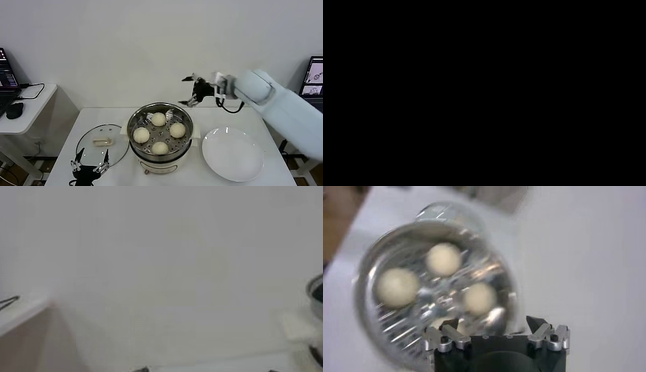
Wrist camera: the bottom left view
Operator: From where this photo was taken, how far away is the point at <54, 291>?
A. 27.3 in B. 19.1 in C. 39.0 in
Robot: A.
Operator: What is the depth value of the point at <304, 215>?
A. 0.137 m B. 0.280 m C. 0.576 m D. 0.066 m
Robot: C.
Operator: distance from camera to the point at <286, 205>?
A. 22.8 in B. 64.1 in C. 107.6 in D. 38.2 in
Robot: A.
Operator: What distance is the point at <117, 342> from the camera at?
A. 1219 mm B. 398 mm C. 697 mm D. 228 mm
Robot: C.
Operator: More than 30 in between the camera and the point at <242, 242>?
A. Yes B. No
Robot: B.
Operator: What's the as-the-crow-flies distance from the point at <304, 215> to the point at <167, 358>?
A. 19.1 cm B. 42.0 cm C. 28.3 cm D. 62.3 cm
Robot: B.
